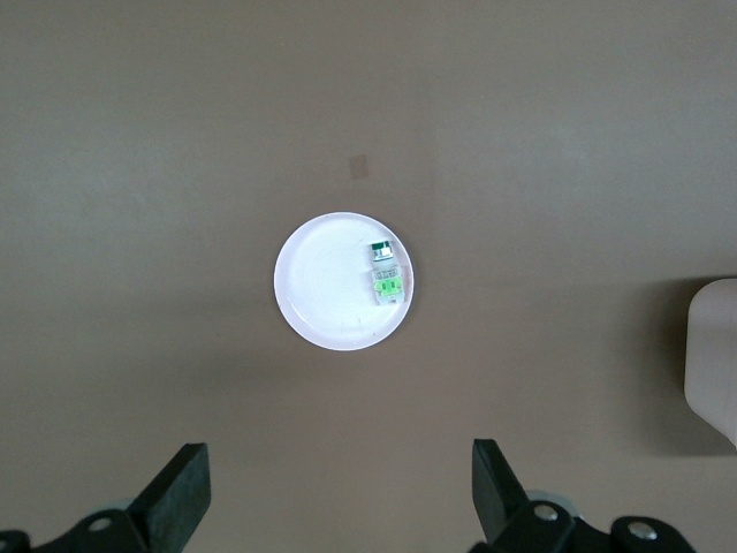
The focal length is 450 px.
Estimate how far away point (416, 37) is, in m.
0.56
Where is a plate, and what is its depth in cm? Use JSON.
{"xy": [324, 282], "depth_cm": 60.4}
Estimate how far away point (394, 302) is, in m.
0.60
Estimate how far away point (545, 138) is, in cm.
57.5
